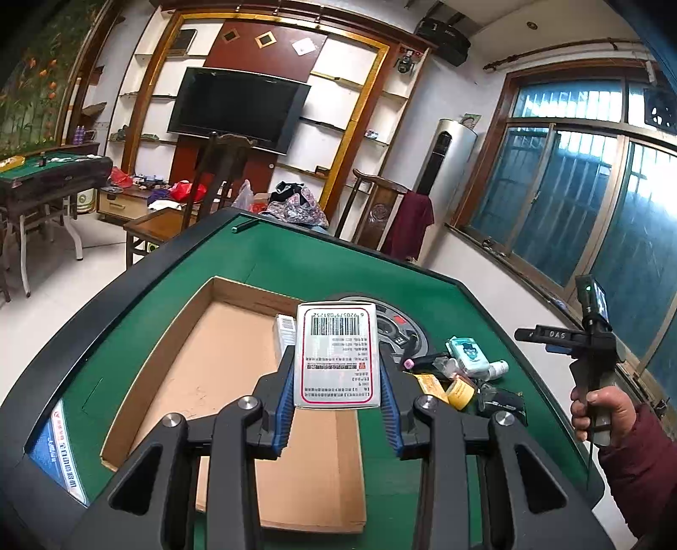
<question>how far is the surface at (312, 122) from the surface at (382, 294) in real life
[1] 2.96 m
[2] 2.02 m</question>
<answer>[2] 2.02 m</answer>
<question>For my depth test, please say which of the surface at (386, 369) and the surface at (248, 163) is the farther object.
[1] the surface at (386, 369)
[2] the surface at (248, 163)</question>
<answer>[2] the surface at (248, 163)</answer>
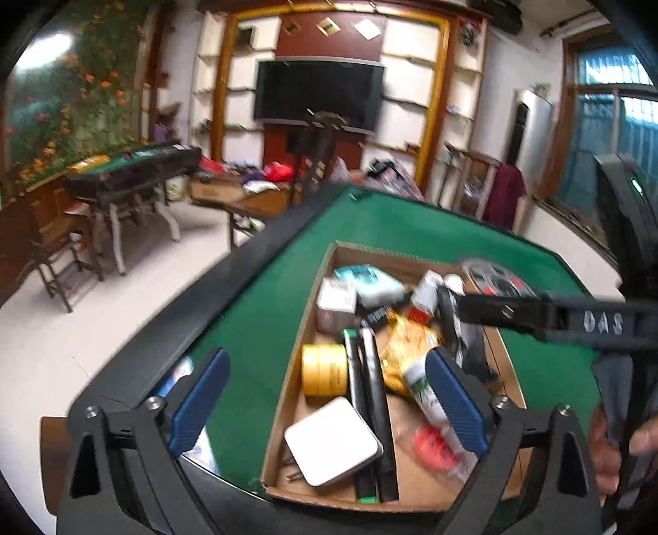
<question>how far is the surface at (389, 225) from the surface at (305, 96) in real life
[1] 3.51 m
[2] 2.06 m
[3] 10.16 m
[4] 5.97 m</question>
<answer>[2] 2.06 m</answer>
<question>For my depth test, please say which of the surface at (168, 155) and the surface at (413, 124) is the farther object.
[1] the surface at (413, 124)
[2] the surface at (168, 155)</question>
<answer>[1] the surface at (413, 124)</answer>
